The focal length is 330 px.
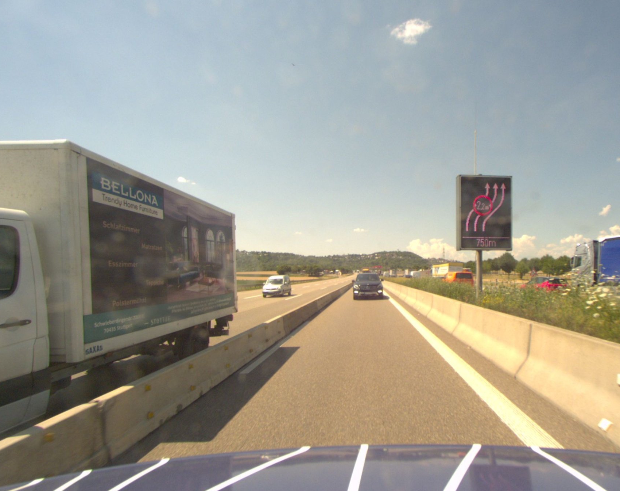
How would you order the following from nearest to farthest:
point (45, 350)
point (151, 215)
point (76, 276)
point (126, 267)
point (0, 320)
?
point (0, 320) → point (45, 350) → point (76, 276) → point (126, 267) → point (151, 215)

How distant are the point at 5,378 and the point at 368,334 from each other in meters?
7.19

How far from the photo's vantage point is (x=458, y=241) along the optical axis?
33.8ft

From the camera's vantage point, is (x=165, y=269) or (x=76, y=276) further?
(x=165, y=269)

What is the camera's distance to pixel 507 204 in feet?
33.3

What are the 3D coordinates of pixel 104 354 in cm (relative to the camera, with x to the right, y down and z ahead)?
(-226, 126, 410)

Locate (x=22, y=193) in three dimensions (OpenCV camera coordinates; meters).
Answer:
(-2.91, -0.50, 4.11)

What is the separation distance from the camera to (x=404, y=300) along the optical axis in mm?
17822

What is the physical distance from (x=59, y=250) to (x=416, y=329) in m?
8.23

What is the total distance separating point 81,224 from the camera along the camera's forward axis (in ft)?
13.0

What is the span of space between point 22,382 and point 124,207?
2.14 metres

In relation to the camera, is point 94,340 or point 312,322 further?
point 312,322

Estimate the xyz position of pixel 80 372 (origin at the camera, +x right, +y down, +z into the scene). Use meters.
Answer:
(-2.34, 1.35, 3.81)

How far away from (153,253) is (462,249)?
8805mm

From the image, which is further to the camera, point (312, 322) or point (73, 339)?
point (312, 322)

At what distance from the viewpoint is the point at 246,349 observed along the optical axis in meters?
6.27

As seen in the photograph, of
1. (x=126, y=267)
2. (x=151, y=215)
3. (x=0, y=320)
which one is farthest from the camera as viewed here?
(x=151, y=215)

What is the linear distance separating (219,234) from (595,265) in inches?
894

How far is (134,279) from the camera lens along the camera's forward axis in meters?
4.67

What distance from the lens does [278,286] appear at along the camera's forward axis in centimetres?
2717

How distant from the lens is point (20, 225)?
4.09m

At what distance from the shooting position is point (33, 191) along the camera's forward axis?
408 cm

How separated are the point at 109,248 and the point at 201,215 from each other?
233 centimetres
